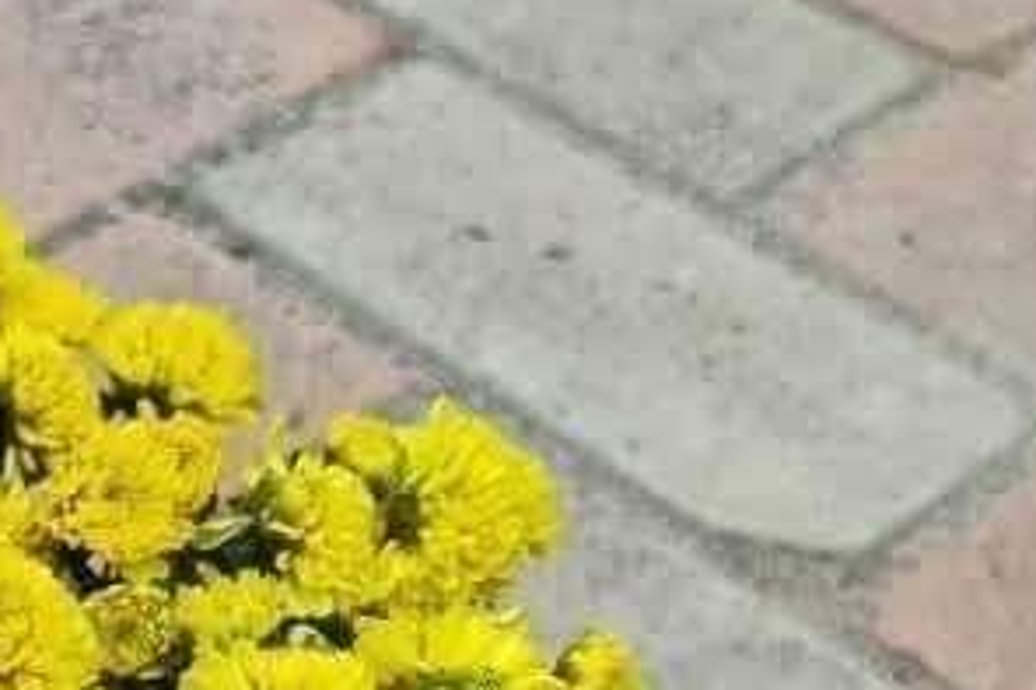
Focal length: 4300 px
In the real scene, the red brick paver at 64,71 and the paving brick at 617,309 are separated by 16.3 cm, point to point.
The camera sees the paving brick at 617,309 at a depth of 103.9 cm.
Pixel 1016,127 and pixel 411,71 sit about 15.4 cm from each other.
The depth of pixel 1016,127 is 109.2 cm.
